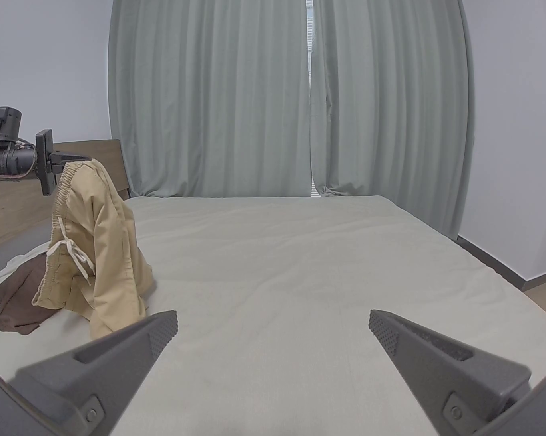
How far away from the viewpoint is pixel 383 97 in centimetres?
119.5

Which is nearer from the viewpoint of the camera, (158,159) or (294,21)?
(294,21)

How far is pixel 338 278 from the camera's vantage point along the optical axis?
56.9cm

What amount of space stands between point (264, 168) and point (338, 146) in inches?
20.98

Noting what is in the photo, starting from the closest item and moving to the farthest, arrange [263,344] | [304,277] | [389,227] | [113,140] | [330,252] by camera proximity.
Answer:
[263,344]
[304,277]
[330,252]
[389,227]
[113,140]

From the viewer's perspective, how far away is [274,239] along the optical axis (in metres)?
0.817

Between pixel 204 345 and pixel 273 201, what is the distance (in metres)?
1.062

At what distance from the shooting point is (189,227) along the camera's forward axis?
94.1cm

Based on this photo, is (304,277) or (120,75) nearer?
(304,277)

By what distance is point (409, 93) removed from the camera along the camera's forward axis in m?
1.160

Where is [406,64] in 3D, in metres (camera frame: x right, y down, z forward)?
(0.953, -1.081, 1.087)

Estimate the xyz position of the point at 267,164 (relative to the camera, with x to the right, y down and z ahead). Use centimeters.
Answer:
(-3.7, -37.3, 140.8)

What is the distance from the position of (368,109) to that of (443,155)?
712 millimetres

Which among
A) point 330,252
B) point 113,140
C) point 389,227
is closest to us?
point 330,252

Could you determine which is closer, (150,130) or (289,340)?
(289,340)

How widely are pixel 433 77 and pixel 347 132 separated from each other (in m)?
0.824

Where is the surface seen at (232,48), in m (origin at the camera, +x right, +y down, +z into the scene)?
(-0.270, -1.124, 1.113)

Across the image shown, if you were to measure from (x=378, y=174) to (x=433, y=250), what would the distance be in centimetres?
88.1

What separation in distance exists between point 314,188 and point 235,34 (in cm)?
121.4

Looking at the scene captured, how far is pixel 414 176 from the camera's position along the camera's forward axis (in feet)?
4.400

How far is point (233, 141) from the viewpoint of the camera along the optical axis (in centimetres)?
134.9

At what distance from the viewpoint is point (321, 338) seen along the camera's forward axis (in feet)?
1.243

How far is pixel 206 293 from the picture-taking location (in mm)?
519
